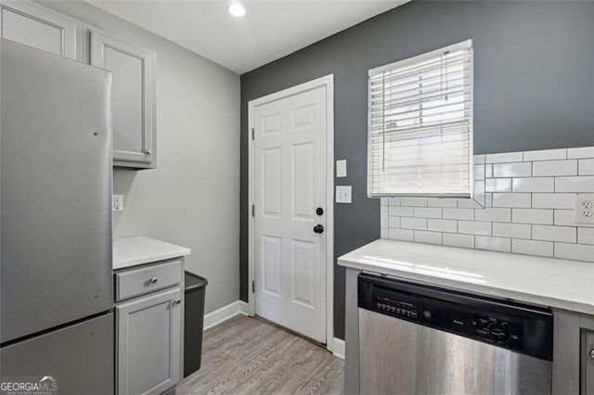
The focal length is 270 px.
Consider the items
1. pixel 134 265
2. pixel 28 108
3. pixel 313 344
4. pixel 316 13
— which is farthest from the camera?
pixel 313 344

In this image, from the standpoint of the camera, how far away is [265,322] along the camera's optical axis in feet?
8.43

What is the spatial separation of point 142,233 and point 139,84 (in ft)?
3.52

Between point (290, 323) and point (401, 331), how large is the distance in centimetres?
147

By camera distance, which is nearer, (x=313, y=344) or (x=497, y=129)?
(x=497, y=129)

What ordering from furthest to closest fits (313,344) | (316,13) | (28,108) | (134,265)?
(313,344) → (316,13) → (134,265) → (28,108)

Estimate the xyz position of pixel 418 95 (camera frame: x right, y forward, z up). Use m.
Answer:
(0.71, 1.57, 0.60)

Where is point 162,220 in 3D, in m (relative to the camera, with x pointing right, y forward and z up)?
(-1.10, 2.19, -0.19)

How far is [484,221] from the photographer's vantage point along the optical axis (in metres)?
1.49

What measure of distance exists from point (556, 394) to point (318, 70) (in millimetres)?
2246

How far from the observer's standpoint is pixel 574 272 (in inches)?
43.8

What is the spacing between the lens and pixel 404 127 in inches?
63.8

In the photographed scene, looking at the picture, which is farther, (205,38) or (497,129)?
(205,38)

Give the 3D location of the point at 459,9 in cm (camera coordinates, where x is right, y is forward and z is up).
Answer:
(96, 158, 111)

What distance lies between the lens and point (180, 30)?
6.80ft

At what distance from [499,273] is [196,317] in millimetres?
1723

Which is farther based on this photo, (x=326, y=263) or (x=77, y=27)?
(x=326, y=263)

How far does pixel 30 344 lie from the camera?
1.06 metres

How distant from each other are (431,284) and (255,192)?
6.22 ft

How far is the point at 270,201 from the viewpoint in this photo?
2541 millimetres

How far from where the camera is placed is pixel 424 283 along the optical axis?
1.09 metres

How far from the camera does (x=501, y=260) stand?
1.30 meters

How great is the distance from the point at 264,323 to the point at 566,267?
2220mm
